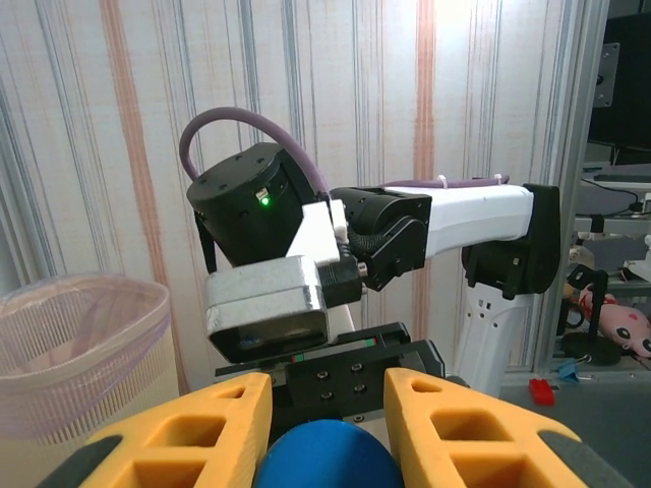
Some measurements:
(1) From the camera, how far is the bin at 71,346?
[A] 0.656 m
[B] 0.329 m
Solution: [A]
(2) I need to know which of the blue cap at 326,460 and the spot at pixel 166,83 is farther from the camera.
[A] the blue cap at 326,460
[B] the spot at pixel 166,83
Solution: [B]
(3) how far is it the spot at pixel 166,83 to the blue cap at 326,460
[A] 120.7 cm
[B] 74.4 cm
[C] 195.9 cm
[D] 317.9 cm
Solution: [B]
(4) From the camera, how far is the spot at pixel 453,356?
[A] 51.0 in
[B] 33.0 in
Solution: [B]
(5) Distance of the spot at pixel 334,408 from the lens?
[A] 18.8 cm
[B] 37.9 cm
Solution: [A]
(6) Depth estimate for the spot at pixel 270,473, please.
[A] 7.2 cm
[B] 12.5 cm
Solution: [A]
